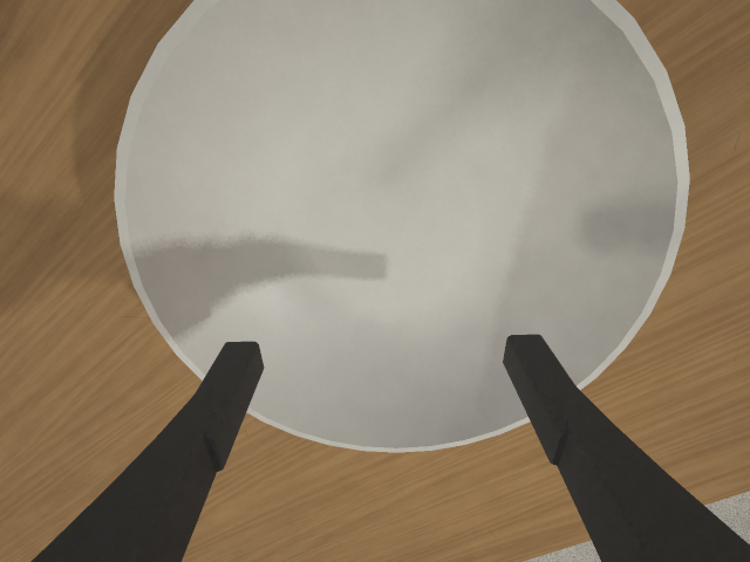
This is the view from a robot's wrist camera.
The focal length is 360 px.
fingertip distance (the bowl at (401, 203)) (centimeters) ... 6
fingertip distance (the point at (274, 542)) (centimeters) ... 26
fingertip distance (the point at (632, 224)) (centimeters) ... 9
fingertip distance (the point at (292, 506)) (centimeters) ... 21
